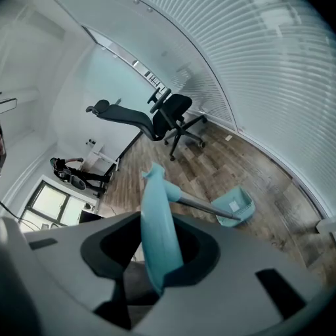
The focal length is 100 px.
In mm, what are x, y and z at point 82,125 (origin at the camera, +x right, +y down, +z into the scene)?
(-2245, -1161, 1931)

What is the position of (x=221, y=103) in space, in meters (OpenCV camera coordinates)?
(0.457, -0.522, 0.706)

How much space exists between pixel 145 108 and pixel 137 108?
20.1 centimetres

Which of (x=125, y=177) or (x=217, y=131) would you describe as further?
(x=125, y=177)

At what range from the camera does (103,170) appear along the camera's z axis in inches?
117.62

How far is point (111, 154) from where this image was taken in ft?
8.953

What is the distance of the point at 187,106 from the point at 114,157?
2756mm

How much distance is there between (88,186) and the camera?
214.1cm

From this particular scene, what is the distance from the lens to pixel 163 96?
660 mm

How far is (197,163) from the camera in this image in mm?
991

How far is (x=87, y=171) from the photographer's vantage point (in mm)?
2222

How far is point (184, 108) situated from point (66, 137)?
330.1 centimetres

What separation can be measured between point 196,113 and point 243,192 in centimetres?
118.6

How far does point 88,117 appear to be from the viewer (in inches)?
74.02

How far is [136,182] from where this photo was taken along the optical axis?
1.584 m

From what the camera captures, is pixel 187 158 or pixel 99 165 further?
pixel 99 165

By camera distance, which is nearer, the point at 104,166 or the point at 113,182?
the point at 113,182
